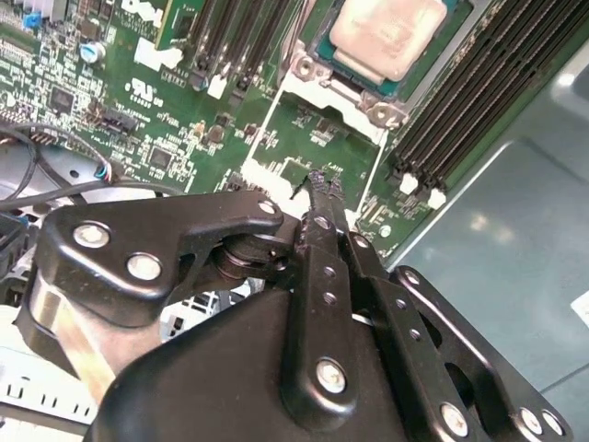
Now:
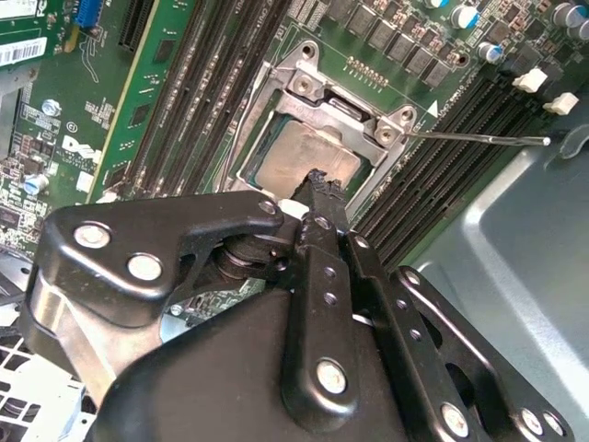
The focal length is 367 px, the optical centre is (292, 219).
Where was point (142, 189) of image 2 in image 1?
[205, 54]
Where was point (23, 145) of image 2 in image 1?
[80, 5]
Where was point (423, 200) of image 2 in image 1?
[508, 65]
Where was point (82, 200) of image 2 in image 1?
[140, 74]
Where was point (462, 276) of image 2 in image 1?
[557, 139]
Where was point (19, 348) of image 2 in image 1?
hidden
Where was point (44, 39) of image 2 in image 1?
out of view
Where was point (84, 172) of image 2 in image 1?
[143, 39]
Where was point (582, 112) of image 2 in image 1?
out of view
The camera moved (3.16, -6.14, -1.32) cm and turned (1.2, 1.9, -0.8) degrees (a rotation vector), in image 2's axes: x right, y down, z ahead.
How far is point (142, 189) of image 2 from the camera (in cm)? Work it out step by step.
Match in image 1: (205, 54)
Lens distortion: small
With the camera's turn undone = (205, 54) rotated by (-1.2, -1.9, 0.8) degrees = (195, 61)
Disparity in y = 61 - 189 = -128 px
Pixels from centre = 61 - 219 = -158 px
Depth = (focal length * move down - pixels from centre * move ahead) / disparity = (367 * (-6.14) - (-158) * (-1.32)) / (-128) = (-2253.38 - 208.56) / (-128) = -2461.94 / (-128) = 19.2 cm
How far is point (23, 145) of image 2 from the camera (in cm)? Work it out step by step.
Match in image 1: (80, 5)
Lens distortion: small
With the camera's turn undone = (80, 5) rotated by (-1.2, -1.9, 0.8) degrees = (69, 8)
Disparity in y = 8 - 145 = -137 px
Pixels from centre = 8 - 219 = -211 px
Depth = (focal length * move down - pixels from centre * move ahead) / disparity = (367 * (-6.14) - (-211) * (-1.32)) / (-137) = (-2253.38 - 278.52) / (-137) = -2531.9 / (-137) = 18.5 cm
